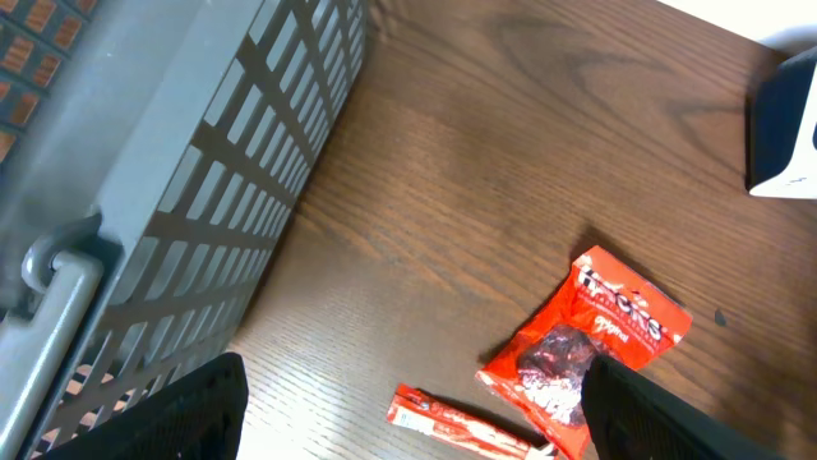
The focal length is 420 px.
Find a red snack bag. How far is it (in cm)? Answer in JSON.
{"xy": [608, 314], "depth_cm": 34.6}
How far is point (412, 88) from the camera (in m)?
0.399
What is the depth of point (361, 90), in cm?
39.8
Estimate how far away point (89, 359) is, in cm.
14.3
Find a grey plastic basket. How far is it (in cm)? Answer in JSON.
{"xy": [169, 146], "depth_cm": 11.9}
